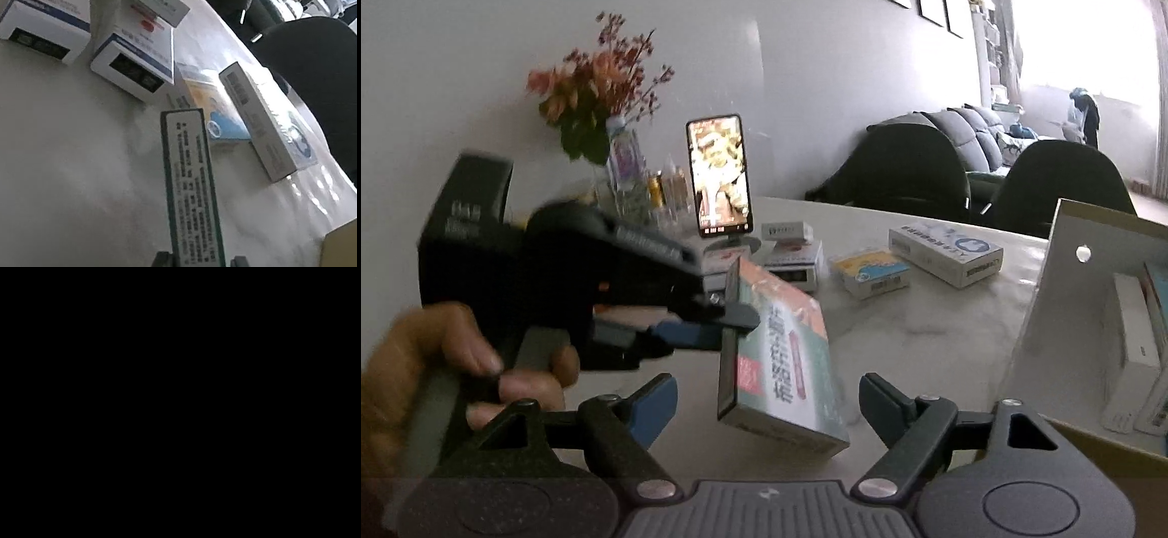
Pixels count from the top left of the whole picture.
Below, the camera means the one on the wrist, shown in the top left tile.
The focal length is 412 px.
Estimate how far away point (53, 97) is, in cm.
22.7
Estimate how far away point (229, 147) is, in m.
0.357
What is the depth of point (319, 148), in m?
0.536
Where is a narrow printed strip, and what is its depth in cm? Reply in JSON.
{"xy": [194, 225], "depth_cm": 13.8}
